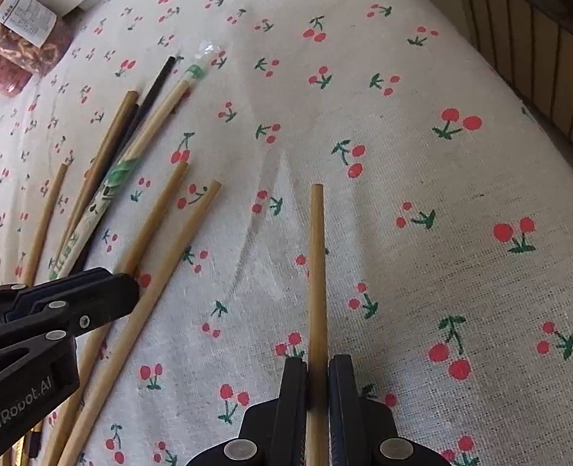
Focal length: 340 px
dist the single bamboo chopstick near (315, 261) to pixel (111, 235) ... 11.9 centimeters
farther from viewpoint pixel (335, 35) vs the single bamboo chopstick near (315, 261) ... pixel (335, 35)
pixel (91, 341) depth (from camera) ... 17.9 centimeters
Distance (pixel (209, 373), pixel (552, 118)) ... 41.5 centimeters
